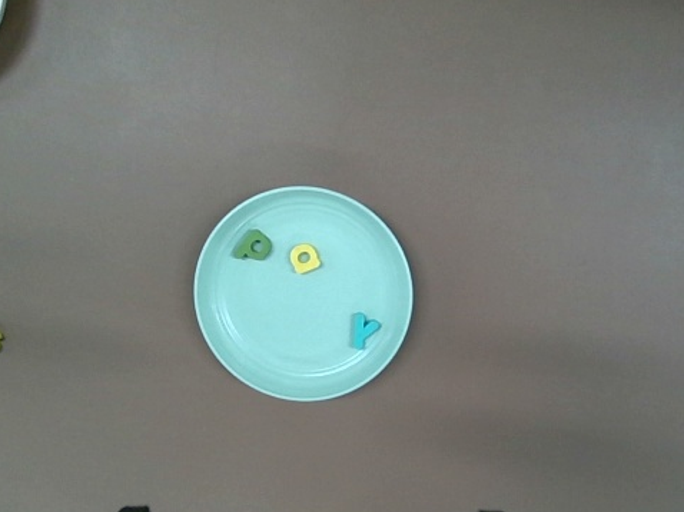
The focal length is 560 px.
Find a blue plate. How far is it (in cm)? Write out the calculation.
Location: (276, 325)
Opposite edges: (195, 293), (412, 293)
Size in pixels = 412 - 195 = 217 px
Real size ≈ 19.9 cm
Depth = focal length * real size / size in pixels = 560 * 19.9 / 217 = 51.4 cm
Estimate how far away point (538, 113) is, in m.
0.485
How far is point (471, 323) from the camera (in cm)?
53.1
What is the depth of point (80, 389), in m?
0.561
